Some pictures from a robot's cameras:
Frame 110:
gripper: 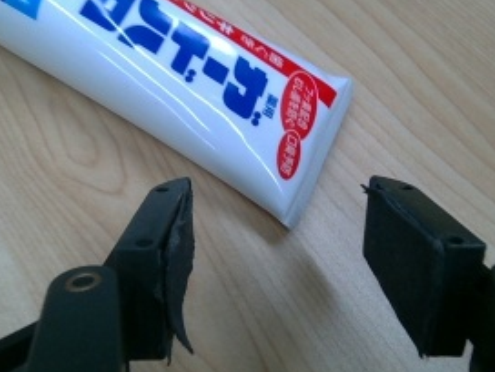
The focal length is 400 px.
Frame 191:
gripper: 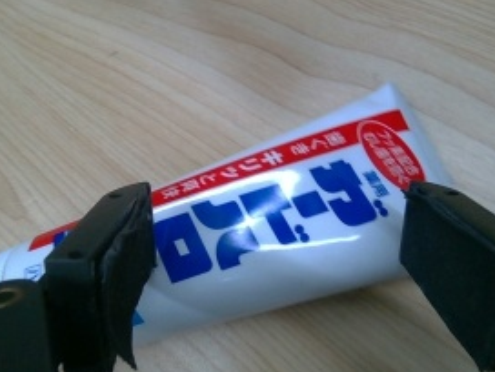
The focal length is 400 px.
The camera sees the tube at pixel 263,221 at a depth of 11.8 centimeters.
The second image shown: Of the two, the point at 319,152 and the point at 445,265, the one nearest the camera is the point at 445,265.
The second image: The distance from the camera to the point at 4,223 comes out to 15.7 centimeters.
